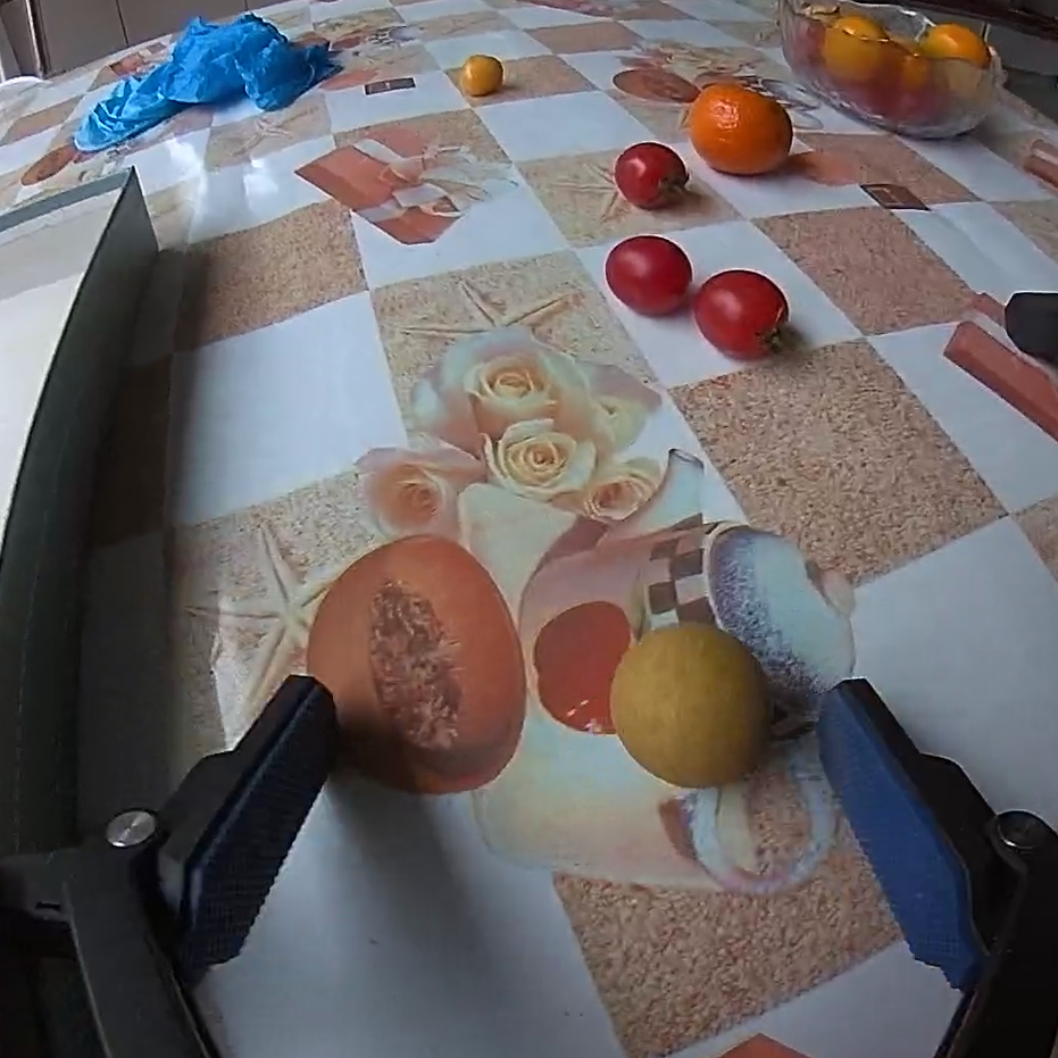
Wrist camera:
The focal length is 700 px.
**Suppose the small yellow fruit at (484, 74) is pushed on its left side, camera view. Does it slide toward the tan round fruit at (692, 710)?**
yes

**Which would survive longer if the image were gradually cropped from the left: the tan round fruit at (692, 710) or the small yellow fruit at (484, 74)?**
the tan round fruit

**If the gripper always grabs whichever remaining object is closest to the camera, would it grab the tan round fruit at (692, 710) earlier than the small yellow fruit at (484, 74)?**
yes

